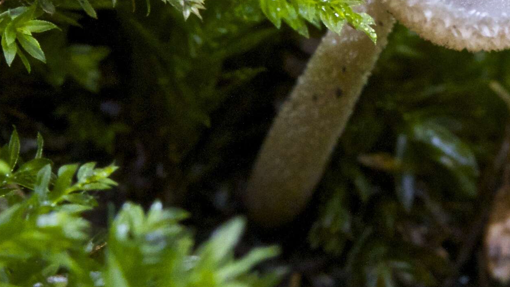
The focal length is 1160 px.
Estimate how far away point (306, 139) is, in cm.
9.3
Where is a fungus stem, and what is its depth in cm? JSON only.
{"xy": [314, 118], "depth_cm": 9.1}
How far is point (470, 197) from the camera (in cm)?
10.3
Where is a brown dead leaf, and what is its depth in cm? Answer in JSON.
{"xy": [508, 234], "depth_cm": 10.1}
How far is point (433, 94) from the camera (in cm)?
10.4
